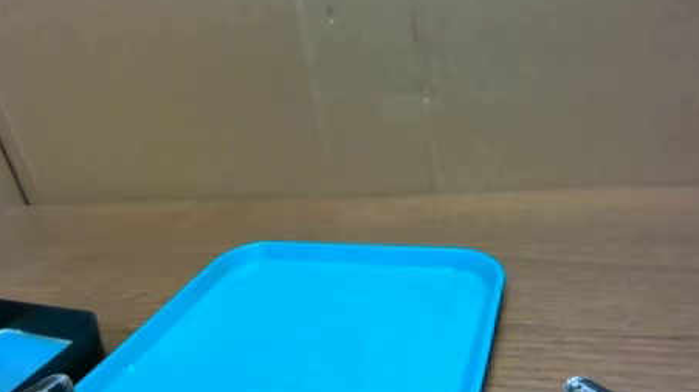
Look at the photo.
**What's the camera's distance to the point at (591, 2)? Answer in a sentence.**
The camera is separated from the point at (591, 2) by 511 mm.

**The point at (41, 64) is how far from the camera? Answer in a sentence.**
Relative to the camera, the point at (41, 64) sits at a depth of 811 mm.

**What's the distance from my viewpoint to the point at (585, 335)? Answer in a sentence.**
The point at (585, 335) sits 360 mm from the camera.

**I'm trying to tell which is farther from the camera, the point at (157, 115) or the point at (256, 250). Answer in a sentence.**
From the camera's viewpoint, the farther of the point at (157, 115) and the point at (256, 250) is the point at (157, 115).

